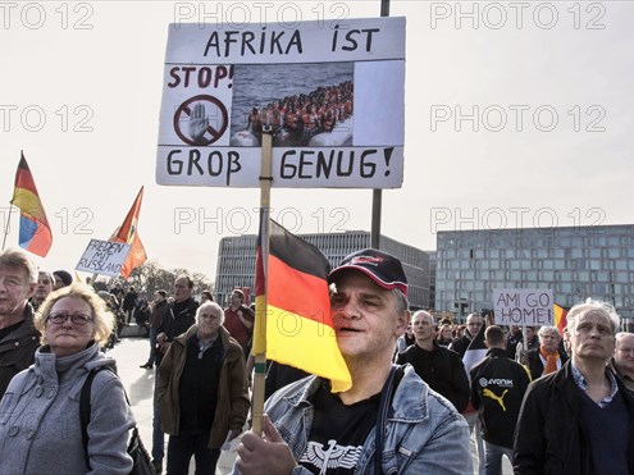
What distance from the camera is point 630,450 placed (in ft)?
10.0

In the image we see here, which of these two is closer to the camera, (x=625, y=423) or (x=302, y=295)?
(x=302, y=295)

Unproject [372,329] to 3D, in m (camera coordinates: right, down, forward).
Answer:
(0.20, 0.33, 1.94)

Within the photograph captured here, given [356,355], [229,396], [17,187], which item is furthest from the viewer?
[17,187]

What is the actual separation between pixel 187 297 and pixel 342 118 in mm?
5366

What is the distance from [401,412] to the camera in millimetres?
1718

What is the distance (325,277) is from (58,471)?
1.61m

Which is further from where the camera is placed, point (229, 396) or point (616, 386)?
point (229, 396)

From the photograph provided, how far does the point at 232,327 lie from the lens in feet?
28.7

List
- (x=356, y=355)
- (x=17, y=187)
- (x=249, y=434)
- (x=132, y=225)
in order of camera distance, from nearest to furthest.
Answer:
(x=249, y=434) < (x=356, y=355) < (x=17, y=187) < (x=132, y=225)

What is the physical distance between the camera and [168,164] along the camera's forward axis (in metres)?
3.06

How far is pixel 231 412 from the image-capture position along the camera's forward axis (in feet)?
16.2

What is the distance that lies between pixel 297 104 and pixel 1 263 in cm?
207

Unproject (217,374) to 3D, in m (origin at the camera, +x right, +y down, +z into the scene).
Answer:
(-0.94, 1.28, 5.00)

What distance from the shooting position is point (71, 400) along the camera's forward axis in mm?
2582

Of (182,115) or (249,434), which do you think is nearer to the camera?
(249,434)

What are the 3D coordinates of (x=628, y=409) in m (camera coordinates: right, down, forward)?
(1.83, 1.01, 3.23)

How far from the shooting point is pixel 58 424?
99.0 inches

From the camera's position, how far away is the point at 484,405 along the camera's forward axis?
19.9 ft

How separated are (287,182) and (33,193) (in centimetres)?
617

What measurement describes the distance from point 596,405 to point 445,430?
6.65ft

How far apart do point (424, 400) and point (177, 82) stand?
7.71ft

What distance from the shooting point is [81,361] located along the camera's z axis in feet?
8.95
